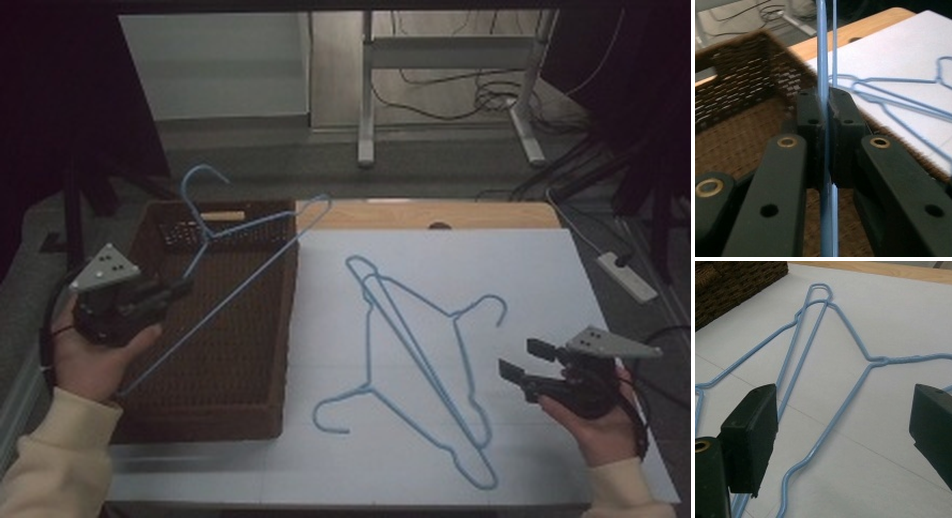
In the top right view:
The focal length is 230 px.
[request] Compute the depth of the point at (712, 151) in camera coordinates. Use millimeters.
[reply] 326
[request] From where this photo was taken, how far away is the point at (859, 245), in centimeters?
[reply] 26.1
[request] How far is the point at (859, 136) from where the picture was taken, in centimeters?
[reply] 8.7
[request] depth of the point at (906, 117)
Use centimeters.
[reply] 40.0
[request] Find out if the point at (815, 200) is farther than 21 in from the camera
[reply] No.
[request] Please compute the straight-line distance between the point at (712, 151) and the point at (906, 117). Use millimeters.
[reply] 312
